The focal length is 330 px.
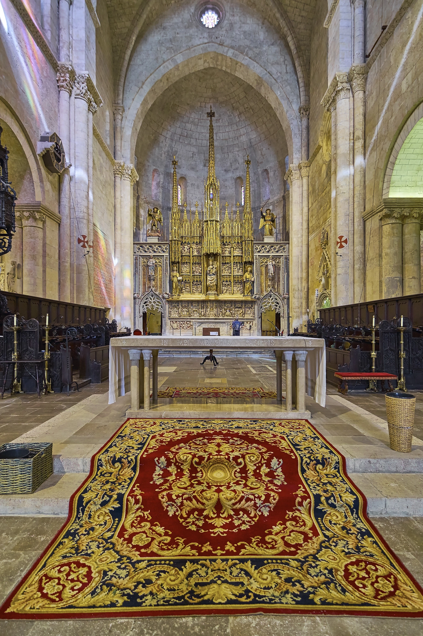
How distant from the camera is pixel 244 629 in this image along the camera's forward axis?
1.70m

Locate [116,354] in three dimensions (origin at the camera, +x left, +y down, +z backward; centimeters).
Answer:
(135, 52, -468)

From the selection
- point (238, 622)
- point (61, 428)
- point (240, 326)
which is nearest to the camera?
point (238, 622)

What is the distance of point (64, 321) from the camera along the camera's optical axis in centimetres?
992

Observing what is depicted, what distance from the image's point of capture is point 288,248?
1850 cm

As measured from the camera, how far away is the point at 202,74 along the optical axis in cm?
2039

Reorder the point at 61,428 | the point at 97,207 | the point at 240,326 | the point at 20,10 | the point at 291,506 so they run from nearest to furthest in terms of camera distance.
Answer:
the point at 291,506 < the point at 61,428 < the point at 20,10 < the point at 97,207 < the point at 240,326

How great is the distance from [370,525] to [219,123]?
24.5 metres

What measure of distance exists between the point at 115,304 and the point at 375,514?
53.1ft

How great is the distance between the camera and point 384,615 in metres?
1.77

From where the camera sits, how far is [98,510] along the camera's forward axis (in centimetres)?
264

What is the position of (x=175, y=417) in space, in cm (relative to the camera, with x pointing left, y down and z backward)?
(49, 137, -448)

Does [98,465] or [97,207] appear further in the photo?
[97,207]

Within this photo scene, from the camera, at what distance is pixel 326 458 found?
10.5ft

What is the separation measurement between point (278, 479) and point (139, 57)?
21802 mm

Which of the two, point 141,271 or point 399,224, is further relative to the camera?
point 141,271

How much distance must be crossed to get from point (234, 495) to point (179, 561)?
2.52ft

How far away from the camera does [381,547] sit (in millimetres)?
2264

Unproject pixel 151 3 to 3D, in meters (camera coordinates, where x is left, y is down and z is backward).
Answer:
(3.03, -15.81, -16.45)

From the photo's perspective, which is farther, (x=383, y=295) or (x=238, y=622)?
(x=383, y=295)

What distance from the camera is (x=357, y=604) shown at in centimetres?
183

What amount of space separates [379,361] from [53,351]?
6989 mm

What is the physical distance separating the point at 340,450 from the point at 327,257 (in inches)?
480
